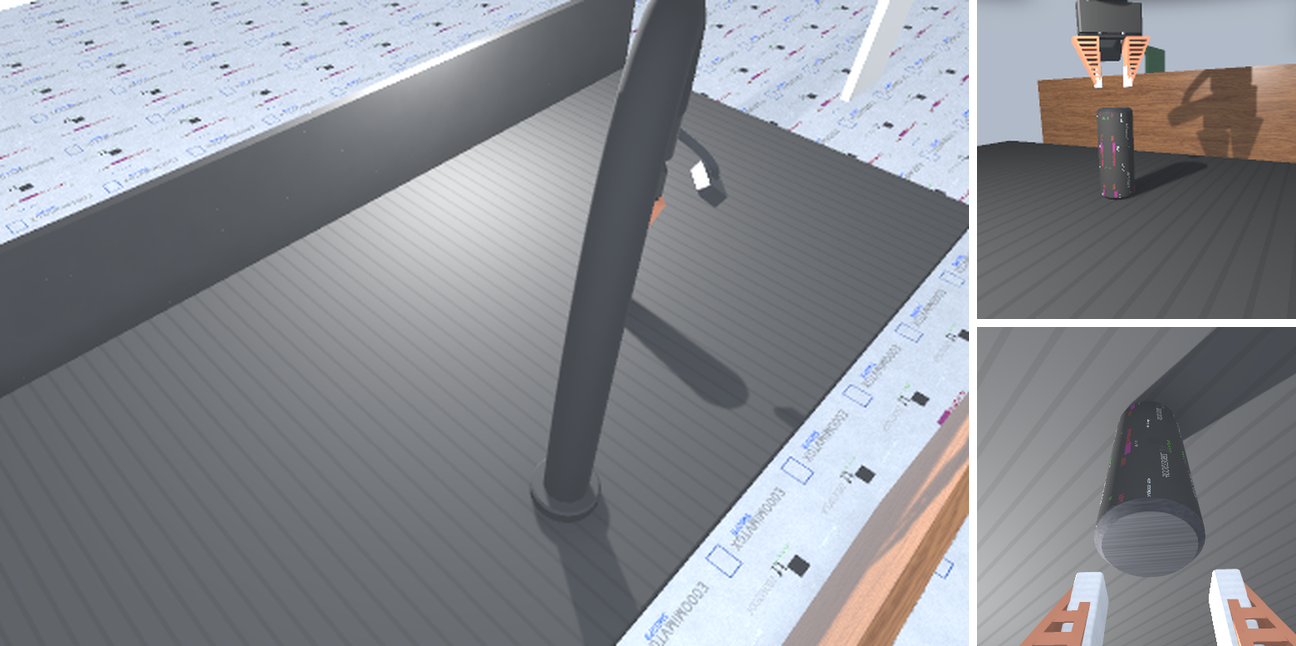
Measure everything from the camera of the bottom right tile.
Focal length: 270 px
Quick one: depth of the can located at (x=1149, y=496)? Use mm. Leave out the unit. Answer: 113
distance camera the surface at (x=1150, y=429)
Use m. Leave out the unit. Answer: 0.168
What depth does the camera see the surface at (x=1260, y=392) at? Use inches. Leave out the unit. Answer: 8.3
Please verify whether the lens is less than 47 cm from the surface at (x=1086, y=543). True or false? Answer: True
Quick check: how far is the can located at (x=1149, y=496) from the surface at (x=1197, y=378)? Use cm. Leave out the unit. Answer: 13.6
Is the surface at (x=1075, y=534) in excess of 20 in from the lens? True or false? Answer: False
